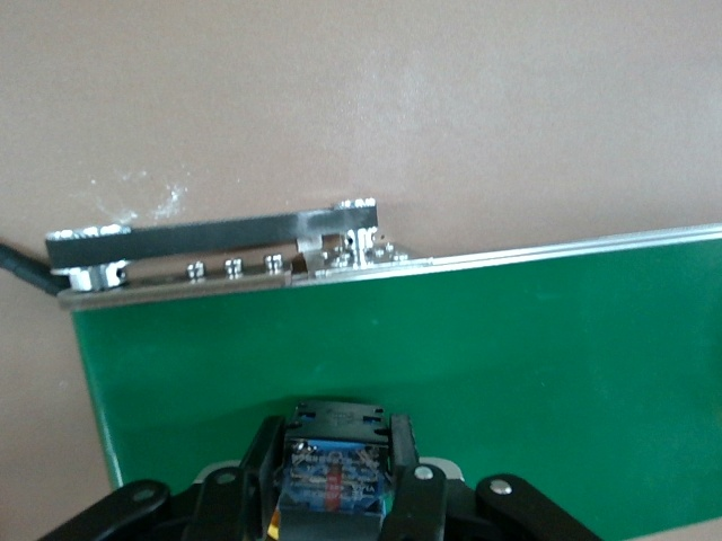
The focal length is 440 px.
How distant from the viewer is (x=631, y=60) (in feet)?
0.795

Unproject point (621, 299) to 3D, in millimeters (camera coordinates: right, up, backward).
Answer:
(112, -10, -189)

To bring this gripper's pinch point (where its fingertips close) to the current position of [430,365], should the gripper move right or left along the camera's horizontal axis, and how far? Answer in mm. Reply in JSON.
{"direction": "right", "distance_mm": 37}

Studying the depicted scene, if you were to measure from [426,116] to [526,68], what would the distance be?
6.1 cm

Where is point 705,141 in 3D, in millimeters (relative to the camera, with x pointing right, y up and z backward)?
(206, 81, -262)

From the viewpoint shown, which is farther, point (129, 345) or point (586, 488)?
point (586, 488)

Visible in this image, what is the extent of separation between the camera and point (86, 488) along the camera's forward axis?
0.231 m

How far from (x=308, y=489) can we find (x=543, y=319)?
11.5 centimetres

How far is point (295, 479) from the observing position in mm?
132

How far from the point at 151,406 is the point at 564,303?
0.558ft

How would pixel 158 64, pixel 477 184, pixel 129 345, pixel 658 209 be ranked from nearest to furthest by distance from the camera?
pixel 129 345 → pixel 158 64 → pixel 477 184 → pixel 658 209

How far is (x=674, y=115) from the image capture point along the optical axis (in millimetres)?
254

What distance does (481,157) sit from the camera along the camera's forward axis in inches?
9.30

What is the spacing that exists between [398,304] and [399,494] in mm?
78

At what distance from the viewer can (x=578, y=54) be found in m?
0.235

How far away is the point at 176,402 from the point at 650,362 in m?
0.204

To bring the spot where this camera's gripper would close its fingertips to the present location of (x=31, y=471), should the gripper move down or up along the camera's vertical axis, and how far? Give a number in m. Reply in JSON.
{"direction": "down", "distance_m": 0.039}

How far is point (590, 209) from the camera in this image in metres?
0.255

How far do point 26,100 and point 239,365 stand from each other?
0.153 m

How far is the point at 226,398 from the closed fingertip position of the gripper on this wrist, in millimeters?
45

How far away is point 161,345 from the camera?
15.9 cm

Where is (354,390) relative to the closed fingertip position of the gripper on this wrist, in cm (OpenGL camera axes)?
(0.6, 1.6, -1.0)

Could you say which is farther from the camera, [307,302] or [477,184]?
[477,184]

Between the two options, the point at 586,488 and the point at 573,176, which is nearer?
the point at 586,488

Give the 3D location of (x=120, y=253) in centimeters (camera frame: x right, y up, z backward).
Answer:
(-8.6, 0.8, -15.2)

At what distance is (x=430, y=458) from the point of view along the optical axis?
18.4 centimetres

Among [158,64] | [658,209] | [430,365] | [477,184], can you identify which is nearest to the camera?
[430,365]
